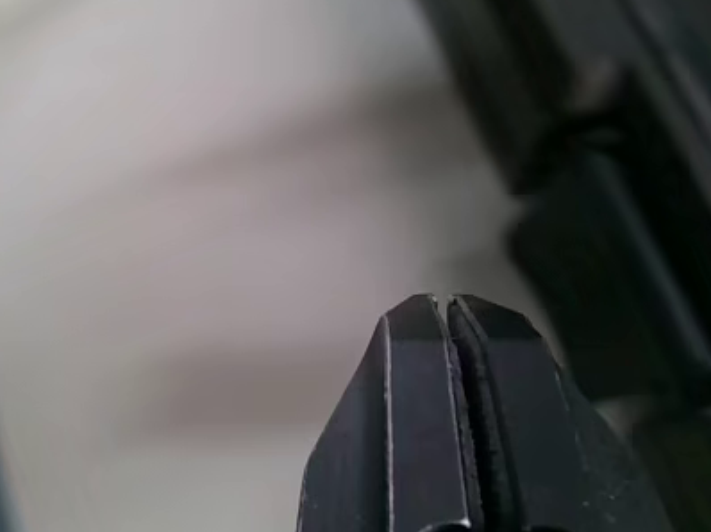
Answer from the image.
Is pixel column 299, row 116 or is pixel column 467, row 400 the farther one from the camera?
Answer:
pixel column 299, row 116
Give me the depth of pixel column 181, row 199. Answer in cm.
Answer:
12.8
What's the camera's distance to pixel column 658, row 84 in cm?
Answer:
8.9
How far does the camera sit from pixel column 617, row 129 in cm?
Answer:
9.3
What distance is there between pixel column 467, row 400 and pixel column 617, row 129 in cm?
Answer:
4.4
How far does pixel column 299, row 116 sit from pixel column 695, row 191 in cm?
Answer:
7.4
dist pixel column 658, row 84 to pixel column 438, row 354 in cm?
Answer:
4.5
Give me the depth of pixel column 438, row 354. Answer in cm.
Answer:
7.7
